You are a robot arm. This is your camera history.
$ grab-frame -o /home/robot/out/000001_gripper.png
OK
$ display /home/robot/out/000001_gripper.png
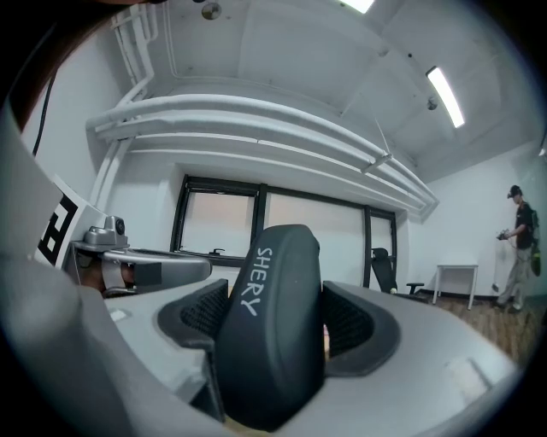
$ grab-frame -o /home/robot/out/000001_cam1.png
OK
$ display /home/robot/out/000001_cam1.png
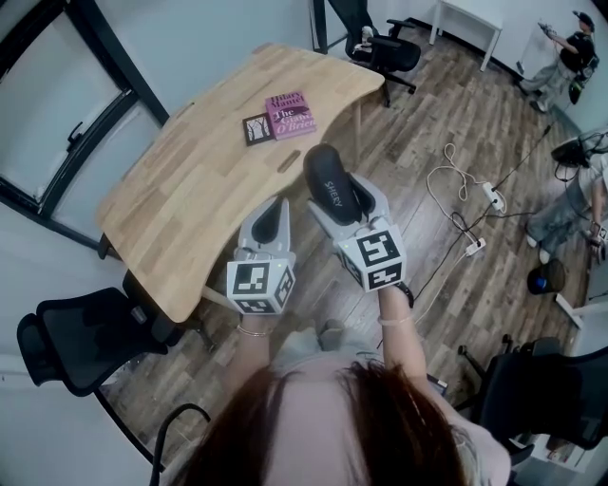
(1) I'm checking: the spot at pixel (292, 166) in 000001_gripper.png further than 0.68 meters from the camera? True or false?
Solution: True
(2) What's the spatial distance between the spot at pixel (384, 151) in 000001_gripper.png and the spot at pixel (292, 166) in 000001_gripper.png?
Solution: 0.99 meters
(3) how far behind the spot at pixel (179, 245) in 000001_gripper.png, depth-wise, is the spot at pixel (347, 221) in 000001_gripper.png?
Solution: 0.61 meters
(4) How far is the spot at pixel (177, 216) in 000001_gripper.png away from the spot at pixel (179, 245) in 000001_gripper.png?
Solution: 0.31 meters
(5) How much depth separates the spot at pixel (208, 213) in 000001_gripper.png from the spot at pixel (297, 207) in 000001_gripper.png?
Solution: 0.27 meters
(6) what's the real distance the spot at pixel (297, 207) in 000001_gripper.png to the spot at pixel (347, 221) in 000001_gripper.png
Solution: 0.85 meters
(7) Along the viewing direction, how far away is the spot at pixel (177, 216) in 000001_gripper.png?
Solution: 1.20 meters
